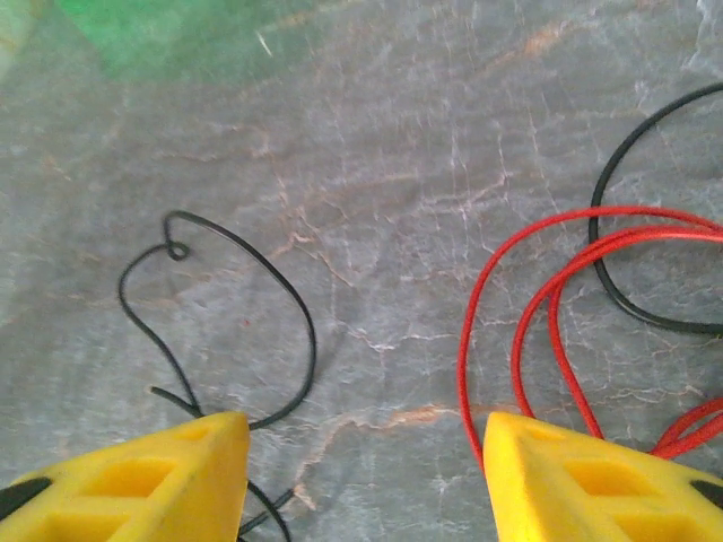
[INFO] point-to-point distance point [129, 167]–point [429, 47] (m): 0.219
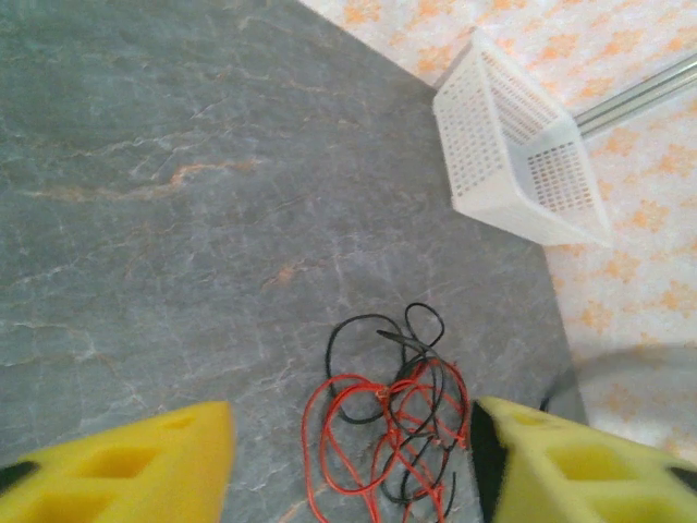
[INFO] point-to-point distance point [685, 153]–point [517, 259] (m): 0.317
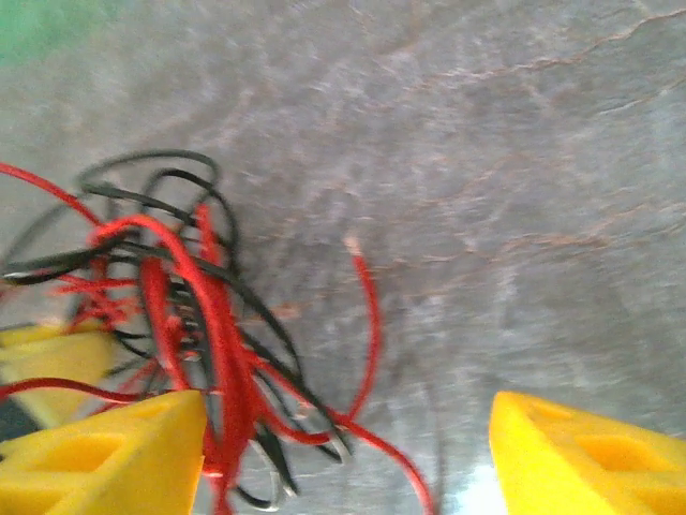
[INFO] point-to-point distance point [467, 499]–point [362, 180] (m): 0.115
